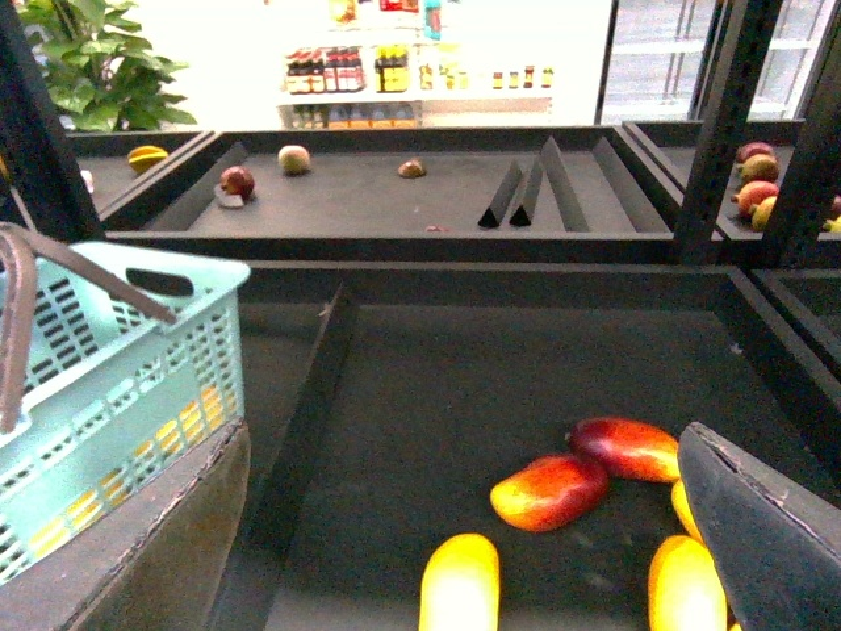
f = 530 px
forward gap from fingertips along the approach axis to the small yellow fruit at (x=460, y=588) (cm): 19.3
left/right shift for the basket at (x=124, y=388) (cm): left: 23.6
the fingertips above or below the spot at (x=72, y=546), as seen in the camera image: above
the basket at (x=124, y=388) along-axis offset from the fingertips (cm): 24.2
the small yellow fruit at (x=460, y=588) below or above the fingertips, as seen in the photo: below
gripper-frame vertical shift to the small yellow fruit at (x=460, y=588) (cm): down: 34.6
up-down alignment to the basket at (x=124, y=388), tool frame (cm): down: 17.4
